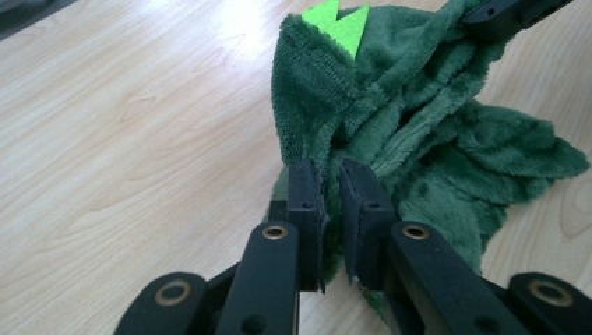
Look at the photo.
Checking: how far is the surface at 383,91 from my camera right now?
0.114 m.
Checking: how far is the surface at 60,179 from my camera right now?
0.212 m.
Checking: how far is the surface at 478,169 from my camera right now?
0.165 m.
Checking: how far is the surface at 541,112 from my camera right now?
0.212 m.
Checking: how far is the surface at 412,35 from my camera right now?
0.134 m.
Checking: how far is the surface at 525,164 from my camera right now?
0.156 m.
